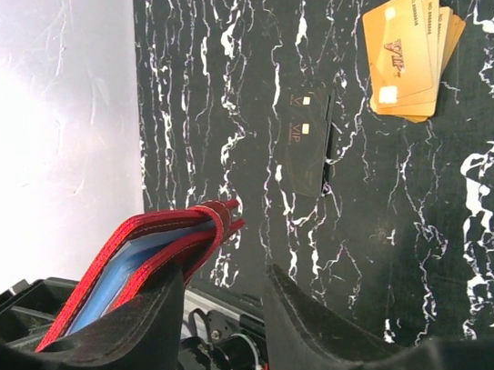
1. how far sideways is the black VIP credit card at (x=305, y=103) from the tool tip
Use mm.
About 93 mm right.
2. How should I move, left or right, to get my gripper in line with the red card holder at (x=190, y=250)?
Left, judging by the image.
3. If the end effector travels 480 mm straight along where it's pointed, does it stop short of the black VIP credit card? (yes/no)
no
